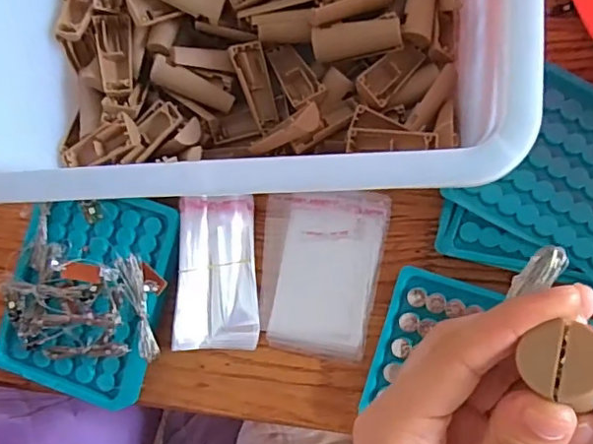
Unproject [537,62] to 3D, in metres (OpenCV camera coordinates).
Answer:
(0.098, -0.064, 0.227)

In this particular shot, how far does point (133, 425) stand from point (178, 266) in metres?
0.186

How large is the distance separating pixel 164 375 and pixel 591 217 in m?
0.283

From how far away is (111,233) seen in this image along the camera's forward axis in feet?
1.177

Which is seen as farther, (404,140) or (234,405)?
(234,405)

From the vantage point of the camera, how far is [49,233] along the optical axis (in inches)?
14.16

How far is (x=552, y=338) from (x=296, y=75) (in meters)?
0.237

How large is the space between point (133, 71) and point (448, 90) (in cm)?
18.7

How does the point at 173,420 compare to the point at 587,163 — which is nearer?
the point at 587,163

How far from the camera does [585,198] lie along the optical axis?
0.984 feet

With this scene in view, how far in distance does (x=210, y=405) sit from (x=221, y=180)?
18.0cm

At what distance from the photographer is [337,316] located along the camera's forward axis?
1.130 feet

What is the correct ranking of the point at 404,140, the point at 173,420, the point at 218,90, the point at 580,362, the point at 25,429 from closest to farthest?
the point at 580,362 < the point at 404,140 < the point at 218,90 < the point at 25,429 < the point at 173,420

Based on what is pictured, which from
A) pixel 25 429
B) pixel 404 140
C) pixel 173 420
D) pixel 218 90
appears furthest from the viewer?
pixel 173 420

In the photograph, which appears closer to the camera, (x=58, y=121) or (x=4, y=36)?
(x=4, y=36)

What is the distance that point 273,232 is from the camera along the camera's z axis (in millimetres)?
360

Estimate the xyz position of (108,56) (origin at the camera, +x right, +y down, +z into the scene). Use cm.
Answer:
(-11.0, -9.6, 34.1)

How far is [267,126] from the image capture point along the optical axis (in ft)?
1.123

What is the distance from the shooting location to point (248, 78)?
333 millimetres

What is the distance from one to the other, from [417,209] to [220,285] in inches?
5.31

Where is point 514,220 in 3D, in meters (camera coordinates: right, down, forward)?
(0.123, -0.001, 0.307)

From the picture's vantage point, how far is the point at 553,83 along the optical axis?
1.022 feet

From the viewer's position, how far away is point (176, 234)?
1.142ft
